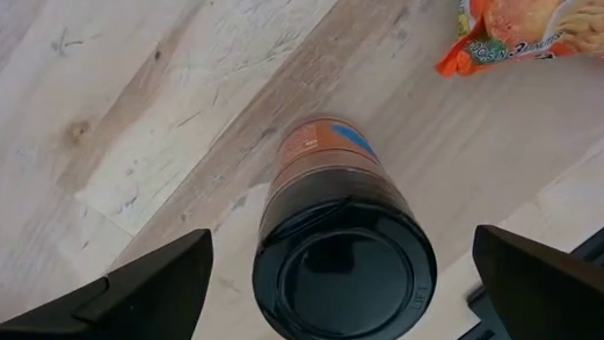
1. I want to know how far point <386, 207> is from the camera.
The depth at point <386, 207> is 84 millimetres.
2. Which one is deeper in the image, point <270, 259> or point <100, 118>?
Of point <100, 118> and point <270, 259>, the one farther from the camera is point <100, 118>.
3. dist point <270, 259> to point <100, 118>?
A string stretched from point <270, 259> to point <100, 118> would measure 141 millimetres.
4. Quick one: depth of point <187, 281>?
From where the picture was taken, point <187, 281> is about 89 millimetres away.
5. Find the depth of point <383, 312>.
Seen from the camera, point <383, 312> lies at a depth of 90 millimetres.
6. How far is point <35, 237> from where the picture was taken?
Point <35, 237> appears at a camera distance of 206 millimetres.
